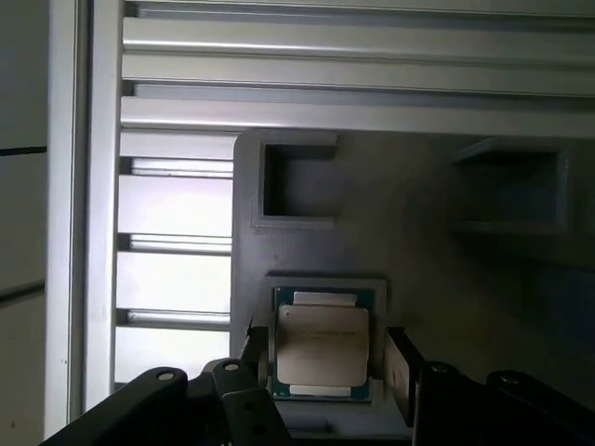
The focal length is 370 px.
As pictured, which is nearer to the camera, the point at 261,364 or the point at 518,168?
the point at 261,364

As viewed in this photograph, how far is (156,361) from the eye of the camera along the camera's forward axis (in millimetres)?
193

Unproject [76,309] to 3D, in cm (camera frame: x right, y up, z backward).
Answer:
(-11.7, -4.4, -19.2)

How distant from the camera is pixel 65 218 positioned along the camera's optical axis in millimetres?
188

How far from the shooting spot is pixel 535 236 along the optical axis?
0.596ft

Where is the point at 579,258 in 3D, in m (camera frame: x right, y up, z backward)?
(0.141, -0.016, -0.182)

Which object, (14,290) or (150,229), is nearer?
(150,229)

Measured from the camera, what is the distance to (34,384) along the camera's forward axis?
3.410ft

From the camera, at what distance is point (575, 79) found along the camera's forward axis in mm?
185

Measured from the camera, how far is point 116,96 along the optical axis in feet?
0.61

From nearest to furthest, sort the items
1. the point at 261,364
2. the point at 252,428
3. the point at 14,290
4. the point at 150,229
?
the point at 252,428
the point at 261,364
the point at 150,229
the point at 14,290

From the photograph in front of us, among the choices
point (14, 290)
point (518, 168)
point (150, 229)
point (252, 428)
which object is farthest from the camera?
point (14, 290)

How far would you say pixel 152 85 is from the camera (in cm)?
18.8

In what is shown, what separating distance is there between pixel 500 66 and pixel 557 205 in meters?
0.08

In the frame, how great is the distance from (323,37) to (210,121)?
0.234 feet

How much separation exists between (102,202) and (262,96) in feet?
0.33

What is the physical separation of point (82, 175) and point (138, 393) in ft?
0.47

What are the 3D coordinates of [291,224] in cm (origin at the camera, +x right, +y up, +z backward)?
(-0.3, 0.1, -14.5)

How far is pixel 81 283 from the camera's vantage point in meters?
0.20

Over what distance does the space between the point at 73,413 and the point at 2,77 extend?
0.642ft

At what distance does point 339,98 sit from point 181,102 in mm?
81

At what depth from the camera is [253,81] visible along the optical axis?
186 millimetres
